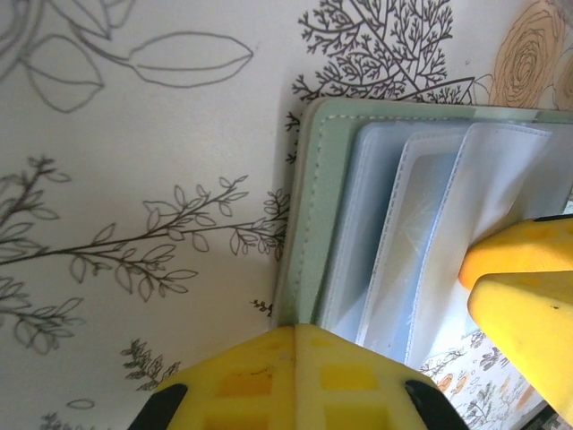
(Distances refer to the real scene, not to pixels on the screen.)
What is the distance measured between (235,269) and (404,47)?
6.4cm

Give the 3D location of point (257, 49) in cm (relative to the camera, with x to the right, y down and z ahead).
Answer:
(-0.6, -3.0, 6.2)

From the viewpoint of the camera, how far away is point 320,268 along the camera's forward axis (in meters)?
0.090

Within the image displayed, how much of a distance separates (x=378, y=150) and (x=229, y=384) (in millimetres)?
60

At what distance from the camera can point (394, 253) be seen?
0.342ft

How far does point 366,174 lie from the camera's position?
0.276ft

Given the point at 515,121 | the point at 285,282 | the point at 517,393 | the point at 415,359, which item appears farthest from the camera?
the point at 517,393

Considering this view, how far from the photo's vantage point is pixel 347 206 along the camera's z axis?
0.280ft

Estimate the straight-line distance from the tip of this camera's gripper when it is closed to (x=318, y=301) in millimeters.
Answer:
13

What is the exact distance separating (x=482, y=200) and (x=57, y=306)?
128 millimetres

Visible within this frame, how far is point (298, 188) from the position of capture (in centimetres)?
7.7

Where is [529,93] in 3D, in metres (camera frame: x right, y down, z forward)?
(0.084, -0.043, 0.121)

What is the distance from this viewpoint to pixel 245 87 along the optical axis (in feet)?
0.208

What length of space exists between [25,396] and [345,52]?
90 millimetres

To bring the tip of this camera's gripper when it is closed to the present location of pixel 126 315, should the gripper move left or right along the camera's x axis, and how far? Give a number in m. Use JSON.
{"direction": "left", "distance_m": 0.034}

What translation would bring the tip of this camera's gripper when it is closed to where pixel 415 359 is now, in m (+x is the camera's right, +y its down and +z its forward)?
(0.052, 0.027, 0.054)

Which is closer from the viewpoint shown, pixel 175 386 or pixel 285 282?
pixel 175 386

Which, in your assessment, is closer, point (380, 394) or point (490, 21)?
point (380, 394)

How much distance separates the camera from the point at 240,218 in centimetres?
7.4

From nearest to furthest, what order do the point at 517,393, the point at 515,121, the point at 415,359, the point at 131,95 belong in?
the point at 131,95 → the point at 515,121 → the point at 415,359 → the point at 517,393

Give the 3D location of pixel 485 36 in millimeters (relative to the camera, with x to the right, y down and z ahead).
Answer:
(54, -49, 95)

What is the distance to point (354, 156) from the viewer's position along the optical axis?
8.1 centimetres

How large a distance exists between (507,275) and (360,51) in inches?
3.18

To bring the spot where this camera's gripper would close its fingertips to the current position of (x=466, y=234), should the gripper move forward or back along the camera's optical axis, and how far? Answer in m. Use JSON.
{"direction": "forward", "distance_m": 0.032}

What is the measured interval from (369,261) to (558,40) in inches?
3.98

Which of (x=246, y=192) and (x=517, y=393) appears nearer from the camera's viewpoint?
(x=246, y=192)

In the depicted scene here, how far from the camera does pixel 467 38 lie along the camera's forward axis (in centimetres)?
9.2
